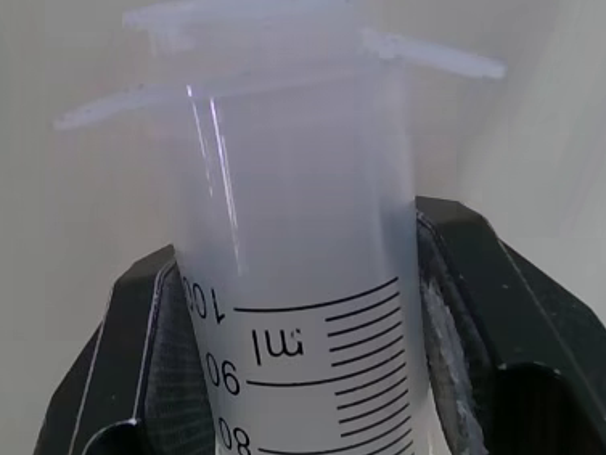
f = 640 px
Report the point-to-point distance between the spot at (x=269, y=332) and the syringe barrel near (x=299, y=262). In cm, please. Roughly is fine.
Answer: 1 centimeter
Report the point-to-point distance between the spot at (x=79, y=414) and the spot at (x=272, y=200). In cm, please. Roughly is fine.
Answer: 3 centimeters
Report the point-to-point distance between the spot at (x=489, y=303) and the spot at (x=335, y=176). In cm, please. Roughly is fine.
Answer: 2 centimeters
Report the point-to-point distance between the spot at (x=471, y=309) and the spot at (x=325, y=23). In cm, please. Roughly is fine.
Answer: 4 centimeters
Find the distance between the syringe barrel near (x=299, y=262) and the camera. In cm, please. Roughly is fine.
Answer: 8 centimeters
